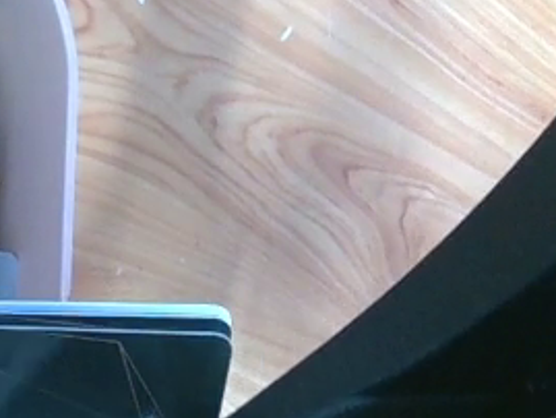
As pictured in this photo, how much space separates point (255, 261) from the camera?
30.7cm

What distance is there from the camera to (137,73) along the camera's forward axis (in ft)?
0.867

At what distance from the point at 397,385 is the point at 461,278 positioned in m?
0.020

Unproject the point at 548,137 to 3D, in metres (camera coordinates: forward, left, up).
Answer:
(0.156, -0.041, 0.010)

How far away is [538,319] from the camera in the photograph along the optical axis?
0.503 ft

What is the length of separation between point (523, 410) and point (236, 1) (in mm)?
177

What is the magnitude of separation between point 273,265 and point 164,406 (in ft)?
0.588

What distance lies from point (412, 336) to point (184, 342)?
0.041 meters

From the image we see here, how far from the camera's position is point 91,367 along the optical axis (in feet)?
0.428

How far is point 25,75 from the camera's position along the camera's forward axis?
199 millimetres

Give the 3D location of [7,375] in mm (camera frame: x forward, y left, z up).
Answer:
(128, 40, -24)

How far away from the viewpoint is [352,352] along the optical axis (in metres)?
0.157

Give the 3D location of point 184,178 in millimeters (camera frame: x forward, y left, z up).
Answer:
(280, 29, 9)

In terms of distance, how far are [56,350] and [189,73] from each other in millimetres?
164

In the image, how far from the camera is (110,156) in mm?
257

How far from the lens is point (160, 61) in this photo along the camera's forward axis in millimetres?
271

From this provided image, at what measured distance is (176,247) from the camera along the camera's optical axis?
27.8 centimetres
